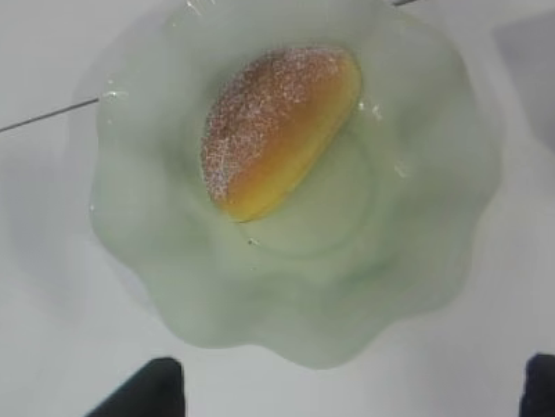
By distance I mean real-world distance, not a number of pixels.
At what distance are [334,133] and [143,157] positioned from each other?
4.29 inches

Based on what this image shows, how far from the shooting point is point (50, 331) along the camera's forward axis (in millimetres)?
412

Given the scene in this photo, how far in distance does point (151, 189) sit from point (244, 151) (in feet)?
0.210

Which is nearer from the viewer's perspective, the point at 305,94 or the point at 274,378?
the point at 305,94

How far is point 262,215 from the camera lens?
0.391 m

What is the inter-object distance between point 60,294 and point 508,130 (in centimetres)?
29.0

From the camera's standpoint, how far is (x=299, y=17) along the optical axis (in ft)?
1.302

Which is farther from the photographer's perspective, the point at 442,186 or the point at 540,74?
the point at 540,74

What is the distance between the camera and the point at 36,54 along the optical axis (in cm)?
45.2

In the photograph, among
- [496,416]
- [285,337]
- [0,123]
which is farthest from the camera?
[0,123]

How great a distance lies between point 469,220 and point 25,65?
29.2 centimetres

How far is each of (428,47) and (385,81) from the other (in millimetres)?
35

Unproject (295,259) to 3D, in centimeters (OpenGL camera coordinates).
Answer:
(1.1, -3.1, -40.8)

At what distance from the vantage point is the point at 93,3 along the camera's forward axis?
457 mm

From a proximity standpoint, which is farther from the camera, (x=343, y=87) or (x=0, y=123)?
(x=0, y=123)

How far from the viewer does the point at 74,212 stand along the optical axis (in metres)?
0.427

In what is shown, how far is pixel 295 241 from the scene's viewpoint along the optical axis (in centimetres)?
41.0

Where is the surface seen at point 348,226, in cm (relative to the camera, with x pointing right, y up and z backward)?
(4.3, -1.1, -41.0)

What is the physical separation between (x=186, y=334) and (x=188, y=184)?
10.0cm

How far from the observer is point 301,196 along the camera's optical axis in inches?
16.32

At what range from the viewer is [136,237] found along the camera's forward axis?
0.373 meters

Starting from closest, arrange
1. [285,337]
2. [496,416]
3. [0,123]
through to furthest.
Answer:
1. [285,337]
2. [496,416]
3. [0,123]

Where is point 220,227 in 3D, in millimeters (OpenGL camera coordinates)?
(-34, -12, -414)
